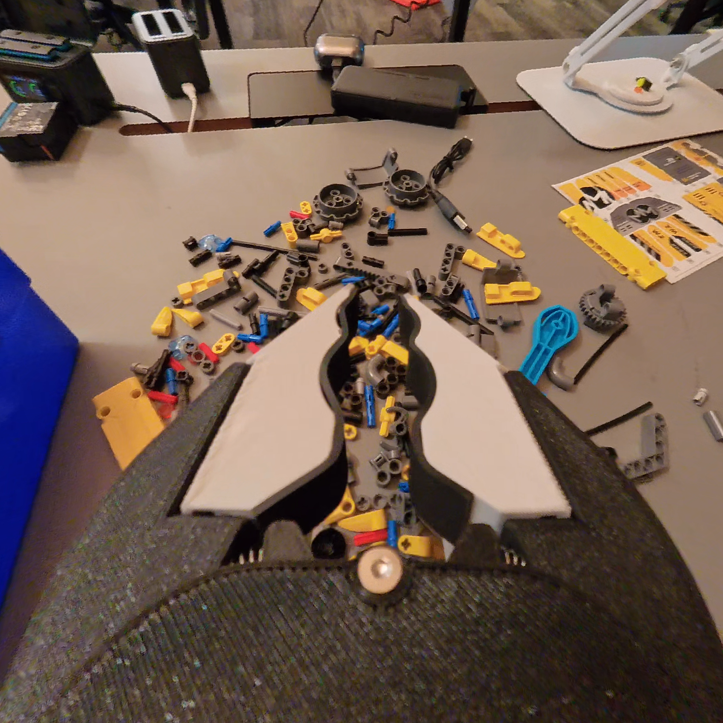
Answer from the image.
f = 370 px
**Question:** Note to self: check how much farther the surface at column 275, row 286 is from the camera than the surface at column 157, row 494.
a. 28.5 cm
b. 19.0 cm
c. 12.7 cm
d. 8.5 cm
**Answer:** b

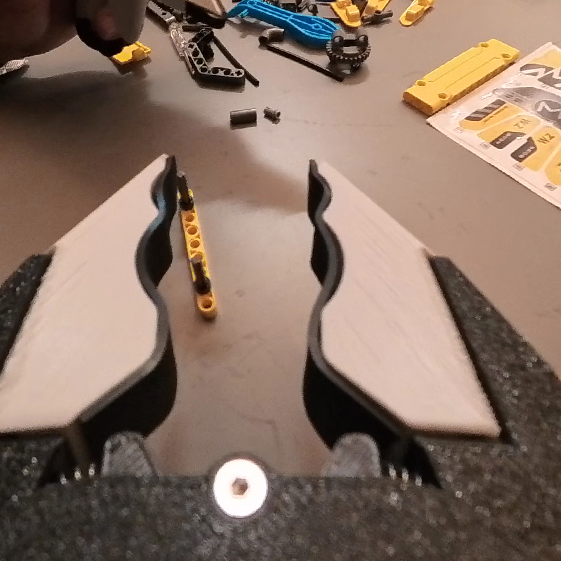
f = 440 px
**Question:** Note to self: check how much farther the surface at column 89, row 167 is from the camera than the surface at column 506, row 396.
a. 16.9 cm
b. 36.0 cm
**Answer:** a

